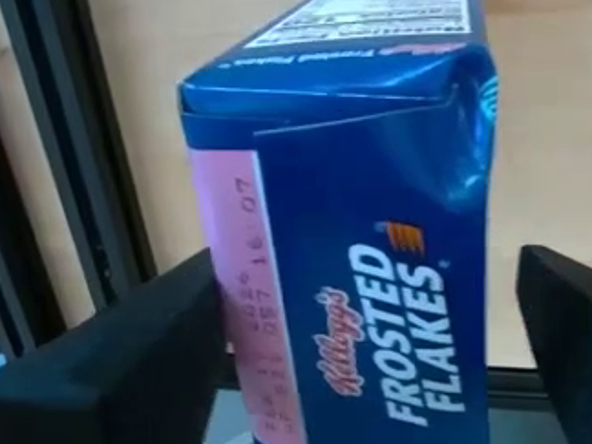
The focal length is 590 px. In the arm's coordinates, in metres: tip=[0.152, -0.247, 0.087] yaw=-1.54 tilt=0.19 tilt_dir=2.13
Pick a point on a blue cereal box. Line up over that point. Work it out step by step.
Blue cereal box: pixel (355, 211)
Going straight down, the gripper lands at: (385, 274)
Gap right in the picture ≈ -0.002 m
Gap up in the picture ≈ 0.026 m
Picture right, in the arm's axes = (cos(yaw), sin(yaw)) = (cos(-1.54), sin(-1.54)) = (0.031, -1.000)
Picture up, in the arm's axes = (-sin(yaw), cos(yaw)) = (1.000, 0.031)
Move = gap right * picture right + gap up * picture up = -0.002 * (0.031, -1.000) + 0.026 * (1.000, 0.031) = (0.026, 0.003) m
Target = tip + move = (0.152, -0.247) + (0.026, 0.003) = (0.178, -0.244) m
Length of the move = sqrt(0.026^2 + 0.003^2) = 0.026 m
Already lined up (within 0.02 m)? 0.026 >= 0.02, so no
